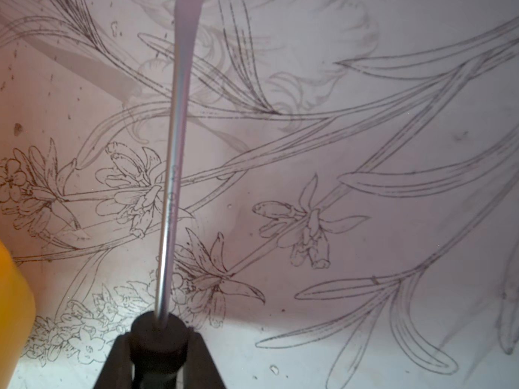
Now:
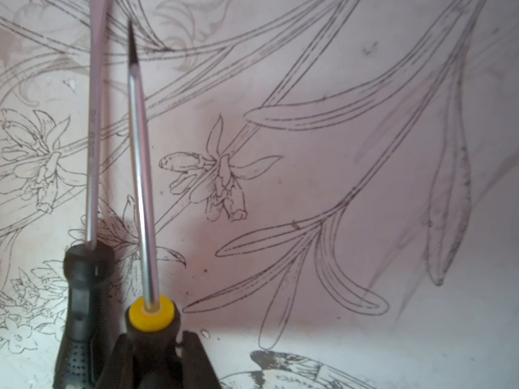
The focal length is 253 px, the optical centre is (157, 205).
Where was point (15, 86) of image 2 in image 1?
[129, 124]
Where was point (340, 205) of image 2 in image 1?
[419, 268]
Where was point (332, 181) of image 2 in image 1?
[414, 245]
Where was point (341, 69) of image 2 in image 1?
[432, 149]
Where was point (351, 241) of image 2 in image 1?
[427, 301]
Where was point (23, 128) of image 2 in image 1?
[130, 160]
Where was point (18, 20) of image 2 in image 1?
[142, 70]
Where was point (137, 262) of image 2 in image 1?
[217, 294]
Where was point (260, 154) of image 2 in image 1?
[348, 213]
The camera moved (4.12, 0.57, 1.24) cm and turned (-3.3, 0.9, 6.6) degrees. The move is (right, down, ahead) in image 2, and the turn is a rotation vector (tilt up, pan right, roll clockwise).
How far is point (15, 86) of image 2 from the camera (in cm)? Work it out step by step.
In image 1: (129, 124)
Lens distortion: small, but non-square pixels can throw off triangulation
Depth ~ 10.9 cm
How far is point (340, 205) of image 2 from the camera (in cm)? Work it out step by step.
In image 1: (419, 268)
Lens distortion: small
Corrected for the turn = (419, 268) rotated by (3.3, -0.9, -6.6) degrees = (413, 223)
Parallax in x = 413 - 340 = 73 px
Pixels from centre = 413 - 157 = 256 px
Depth = (focal length * move right - pixels from centre * move ahead) / parallax = (253 * 4.12 - 256 * 1.24) / 73 = (1042.36 - 317.44) / 73 = 724.92 / 73 = 9.9 cm
